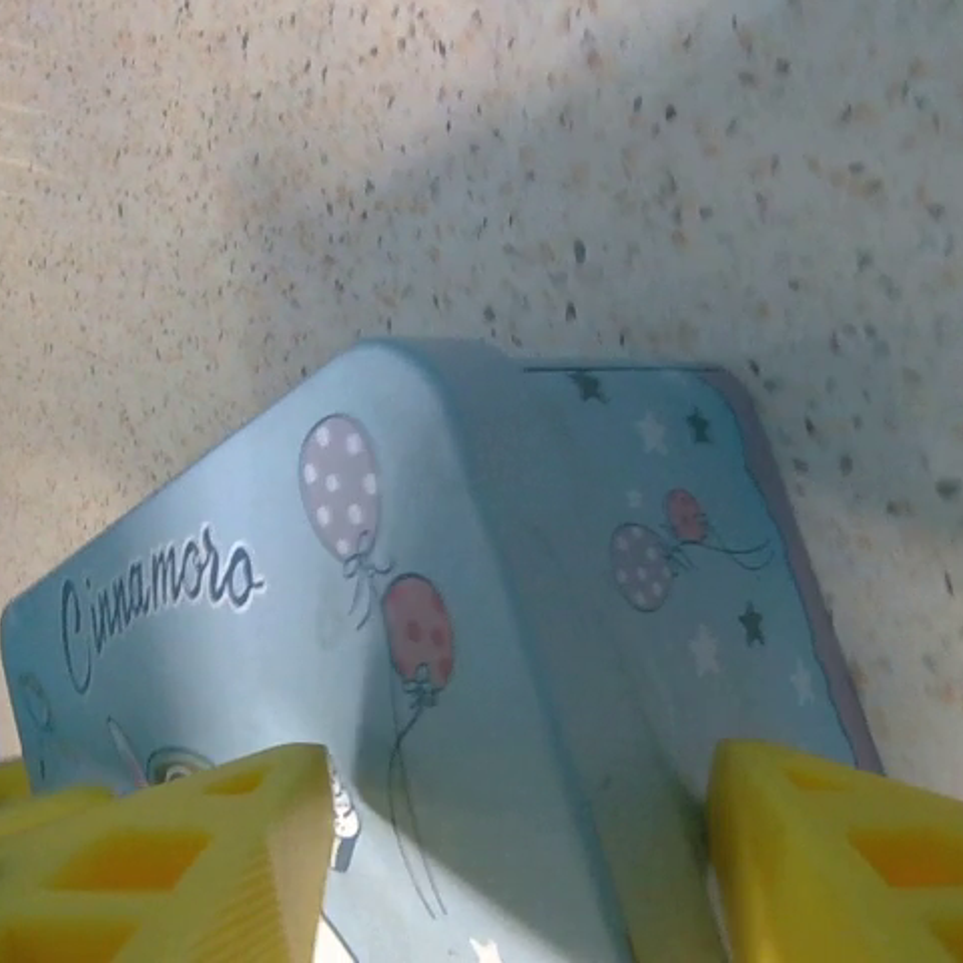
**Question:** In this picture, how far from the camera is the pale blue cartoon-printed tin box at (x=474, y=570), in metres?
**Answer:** 0.082m.

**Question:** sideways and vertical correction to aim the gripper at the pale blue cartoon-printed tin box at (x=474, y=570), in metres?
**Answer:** 0.005m left; 0.029m up.

